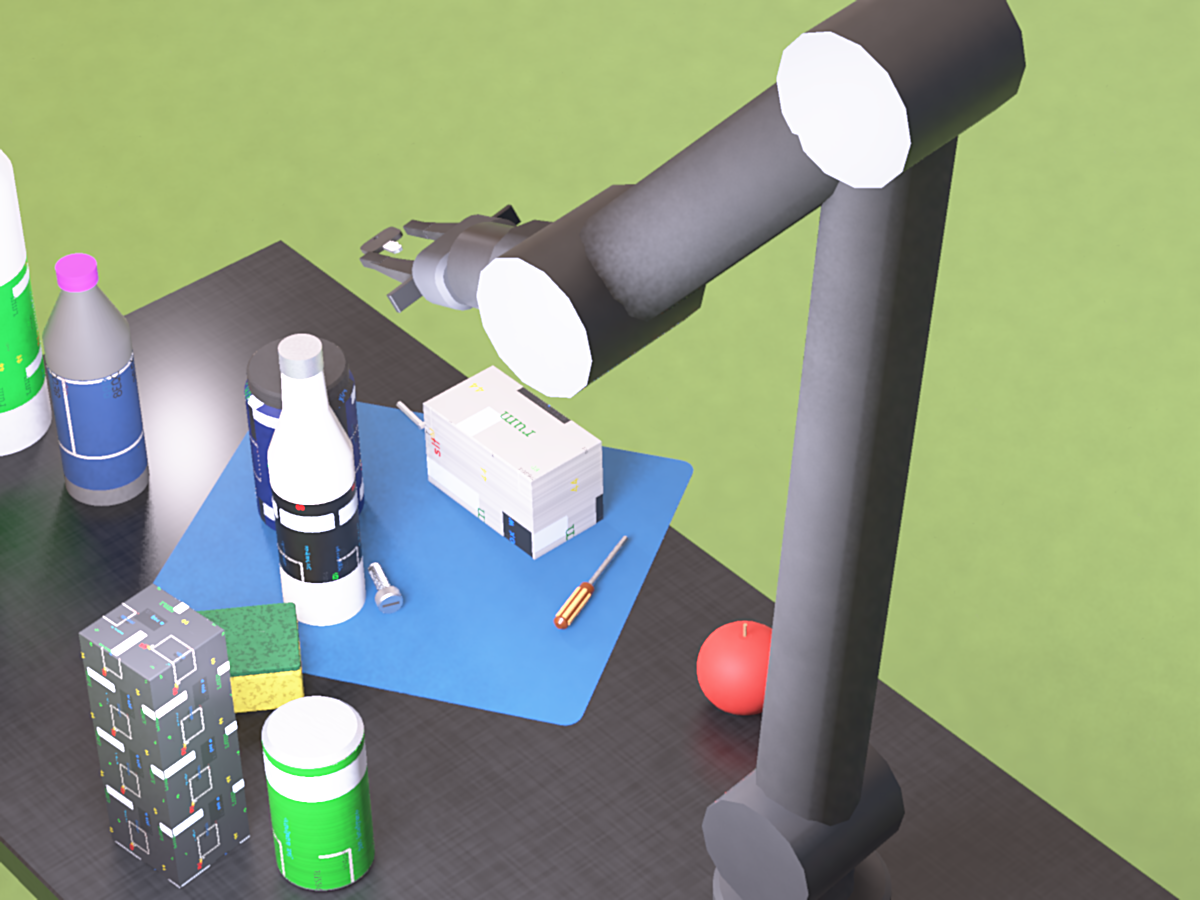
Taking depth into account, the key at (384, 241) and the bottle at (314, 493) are 0.3 m apart.
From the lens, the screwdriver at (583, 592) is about 2.4 m away.
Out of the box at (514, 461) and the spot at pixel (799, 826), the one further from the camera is the box at (514, 461).
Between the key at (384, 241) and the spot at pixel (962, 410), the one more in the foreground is the key at (384, 241).
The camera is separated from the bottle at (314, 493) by 2.4 m.
